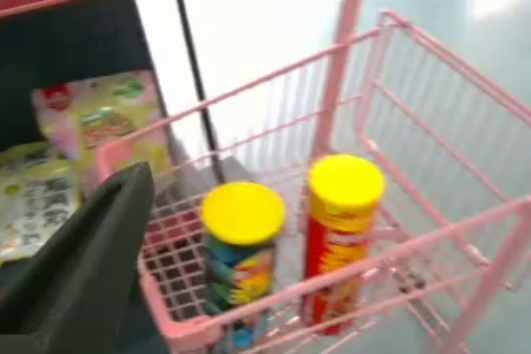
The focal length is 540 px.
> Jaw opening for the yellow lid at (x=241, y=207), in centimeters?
6.8 centimeters.
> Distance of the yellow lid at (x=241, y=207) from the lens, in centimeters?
43.9 centimeters.
